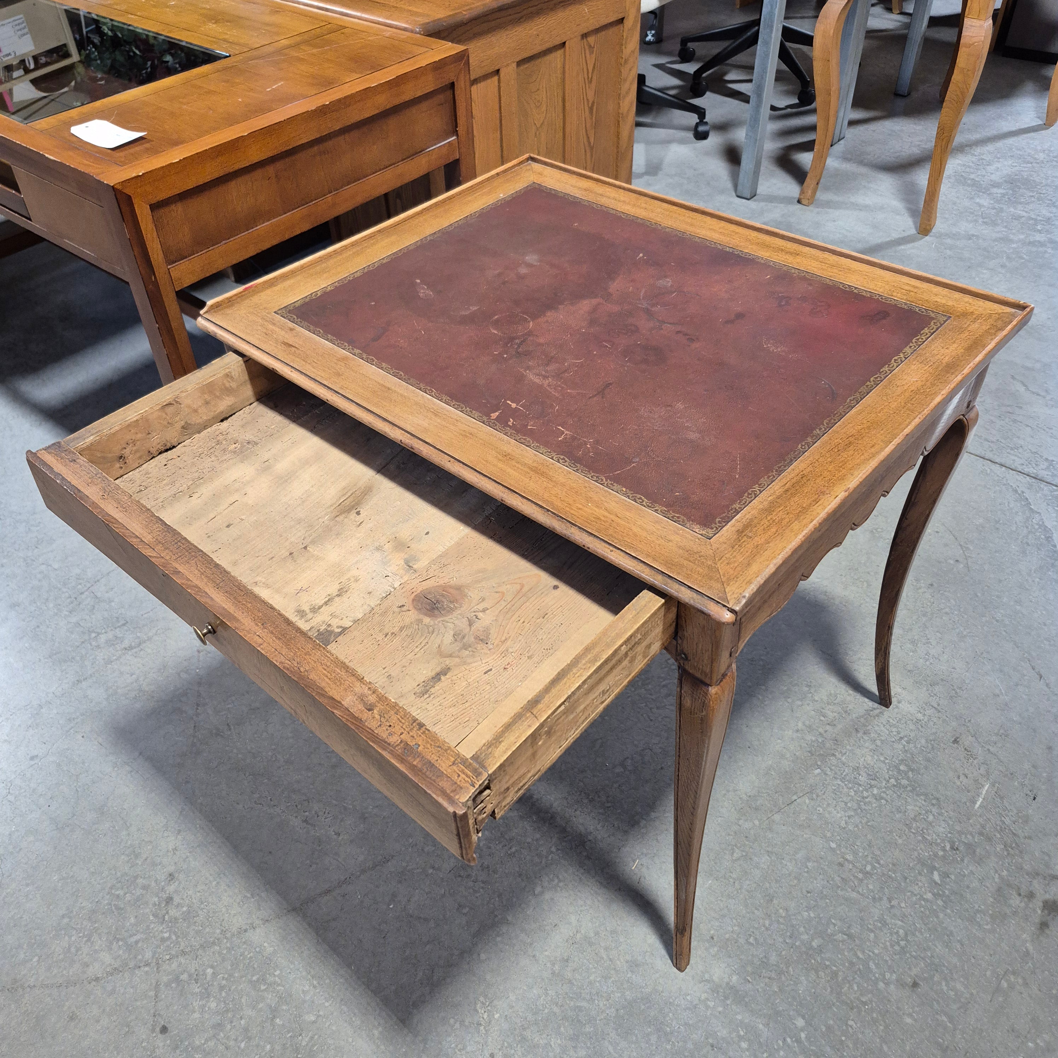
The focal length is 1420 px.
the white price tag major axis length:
0.1 m
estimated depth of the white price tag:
1.9 m
